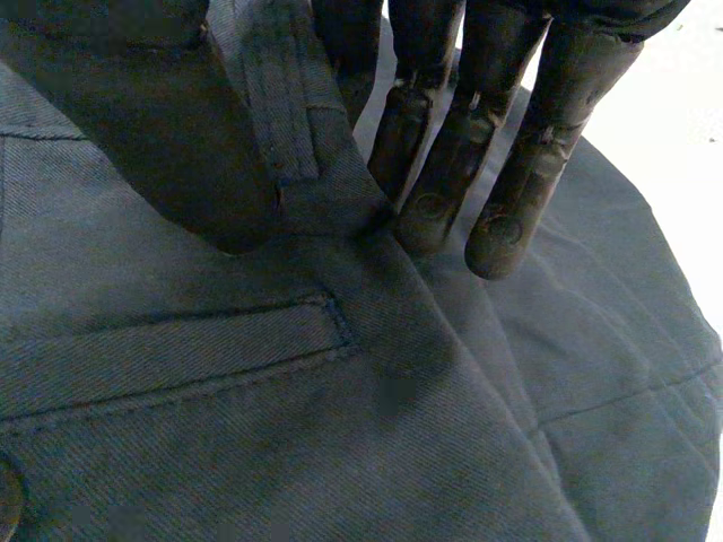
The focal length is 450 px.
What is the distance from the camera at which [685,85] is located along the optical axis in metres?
0.52

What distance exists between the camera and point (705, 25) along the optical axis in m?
0.49

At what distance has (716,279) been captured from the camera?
1.264 feet

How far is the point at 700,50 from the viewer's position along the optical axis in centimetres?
50.0

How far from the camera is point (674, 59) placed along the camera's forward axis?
20.29 inches

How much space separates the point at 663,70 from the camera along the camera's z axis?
1.722 ft

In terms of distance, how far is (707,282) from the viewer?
1.215 ft
